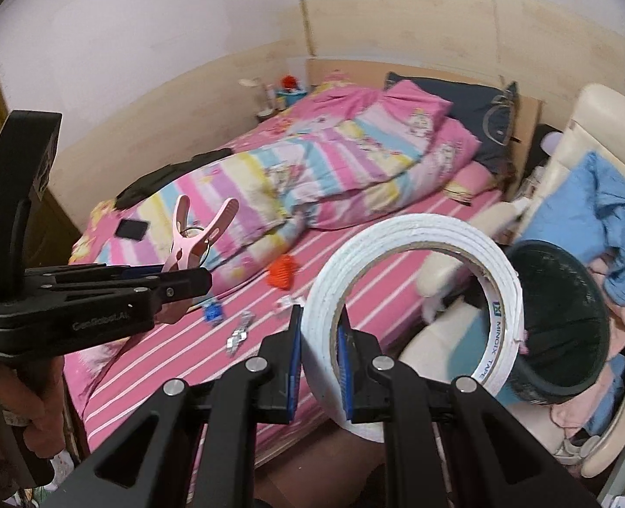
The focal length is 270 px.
| the white tape roll located at column 409, row 300 depth from viewpoint | 26.1 in. |
| the point at column 461, row 366 depth from viewpoint | 19.2 in. |
| the point at column 283, row 266 depth from viewpoint | 30.3 in. |
| the point at column 374, row 327 depth from viewpoint | 24.9 in. |
